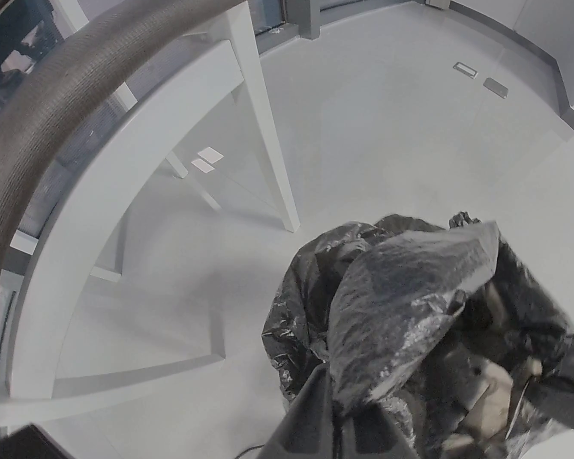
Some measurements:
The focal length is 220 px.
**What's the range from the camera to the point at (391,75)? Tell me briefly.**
The distance from the camera to the point at (391,75) is 71.1cm.

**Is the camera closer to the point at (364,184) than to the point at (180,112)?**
nope

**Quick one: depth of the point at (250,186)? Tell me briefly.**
The point at (250,186) sits 57.2cm from the camera.

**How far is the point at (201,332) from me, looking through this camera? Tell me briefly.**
Looking through the camera, the point at (201,332) is about 44.7cm away.

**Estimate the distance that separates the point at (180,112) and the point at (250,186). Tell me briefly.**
The real-world distance between the point at (180,112) and the point at (250,186) is approximately 42.4cm.

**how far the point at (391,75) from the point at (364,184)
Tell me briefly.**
The distance from the point at (391,75) to the point at (364,184) is 56.5cm.

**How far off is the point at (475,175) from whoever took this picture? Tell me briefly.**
From the viewpoint of this photo, the point at (475,175) is 49.1cm away.

